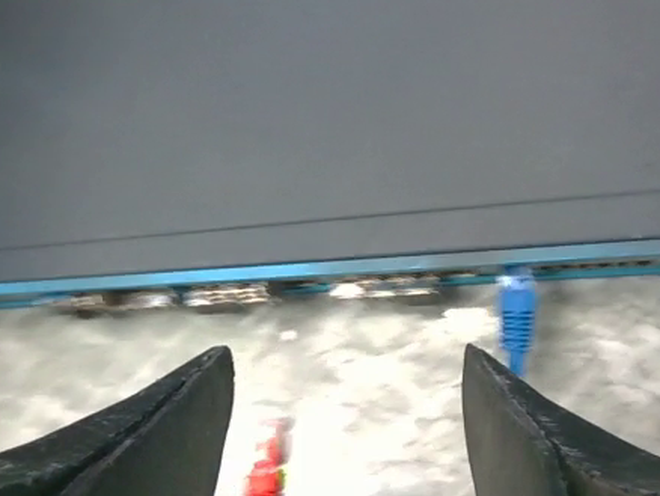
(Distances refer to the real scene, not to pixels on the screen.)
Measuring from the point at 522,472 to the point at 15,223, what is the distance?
26.9 cm

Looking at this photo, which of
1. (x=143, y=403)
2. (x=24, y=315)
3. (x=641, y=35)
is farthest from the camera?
(x=24, y=315)

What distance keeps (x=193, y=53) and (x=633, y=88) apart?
18.5cm

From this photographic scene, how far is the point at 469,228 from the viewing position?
0.689 feet

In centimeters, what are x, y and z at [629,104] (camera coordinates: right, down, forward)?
(10.4, -5.0, 20.3)

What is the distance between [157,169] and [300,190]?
0.230 ft

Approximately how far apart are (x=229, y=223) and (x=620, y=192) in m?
0.15

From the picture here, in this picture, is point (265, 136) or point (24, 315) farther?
point (24, 315)

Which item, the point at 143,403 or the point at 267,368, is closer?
the point at 143,403

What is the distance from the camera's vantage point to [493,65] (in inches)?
8.84

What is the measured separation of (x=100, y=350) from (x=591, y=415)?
0.763 ft

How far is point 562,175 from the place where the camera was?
0.669 feet

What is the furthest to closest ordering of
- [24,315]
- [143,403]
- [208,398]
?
[24,315] > [208,398] > [143,403]

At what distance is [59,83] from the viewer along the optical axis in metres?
0.30

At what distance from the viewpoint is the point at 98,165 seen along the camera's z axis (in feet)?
0.91

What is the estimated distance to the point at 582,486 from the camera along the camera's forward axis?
0.215 ft

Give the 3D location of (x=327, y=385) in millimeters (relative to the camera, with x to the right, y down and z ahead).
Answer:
(-1, 60, 257)

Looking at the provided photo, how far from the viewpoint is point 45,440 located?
3.53 inches

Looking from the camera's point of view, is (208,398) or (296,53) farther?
(296,53)

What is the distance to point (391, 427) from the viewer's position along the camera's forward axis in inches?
9.52

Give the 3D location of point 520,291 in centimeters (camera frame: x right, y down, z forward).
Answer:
(6.8, 1.6, 20.8)

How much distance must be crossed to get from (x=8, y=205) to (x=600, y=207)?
0.858 ft

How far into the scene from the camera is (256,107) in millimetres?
256
